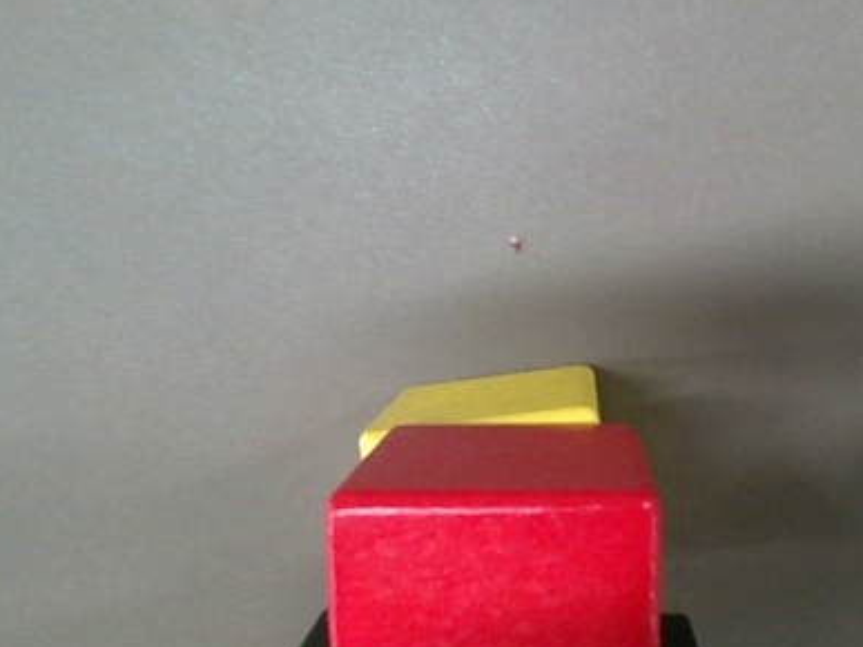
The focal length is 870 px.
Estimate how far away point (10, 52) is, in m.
0.212
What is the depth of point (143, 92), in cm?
21.3
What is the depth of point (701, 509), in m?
0.229
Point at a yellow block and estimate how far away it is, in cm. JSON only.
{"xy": [482, 400], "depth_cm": 20.3}
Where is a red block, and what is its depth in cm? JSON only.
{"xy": [498, 614], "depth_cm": 12.9}
